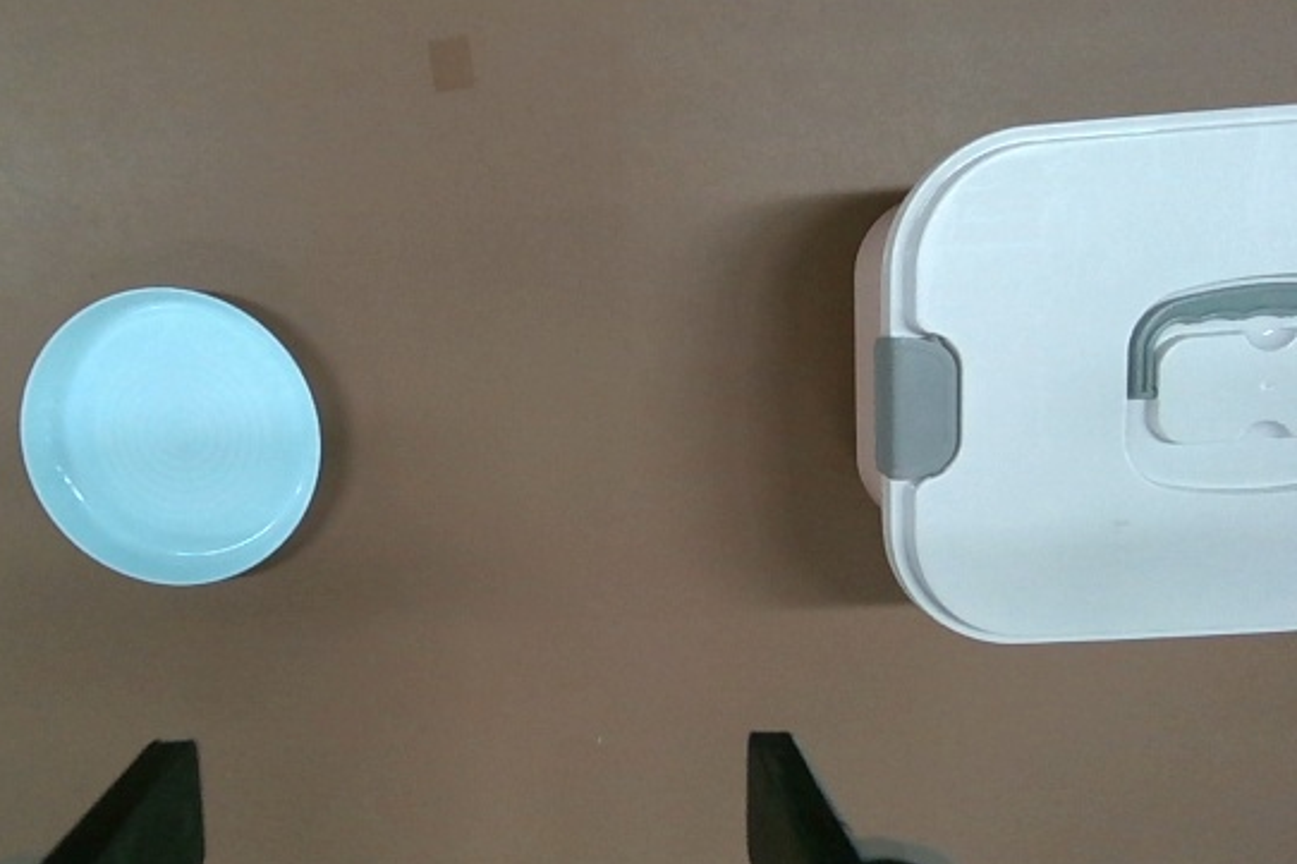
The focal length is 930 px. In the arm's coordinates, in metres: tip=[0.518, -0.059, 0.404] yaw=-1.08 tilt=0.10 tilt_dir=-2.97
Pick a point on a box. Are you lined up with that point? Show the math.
Box: at (1068, 422)
Where the gripper would land: (542, 386)
Error right in the image ≈ 0.241 m
Error up in the image ≈ 0.005 m (as if seen from straight overhead; perspective puts the point's pixel below the landing spot)
Image right, in the arm's axes = (cos(yaw), sin(yaw)) = (cos(-1.08), sin(-1.08)) = (0.471, -0.882)
Image up, in the arm's axes = (-sin(yaw), cos(yaw)) = (0.882, 0.471)
Move = error right · image right + error up · image up = 0.241 · (0.471, -0.882) + 0.005 · (0.882, 0.471) = (0.118, -0.210) m
New position = tip + move = (0.518, -0.059) + (0.118, -0.210) = (0.636, -0.269) m
Distance to move = √(0.118² + (-0.210)²) = 0.241 m
Lined up (within 0.02 m)? 0.241 ≥ 0.02, so no
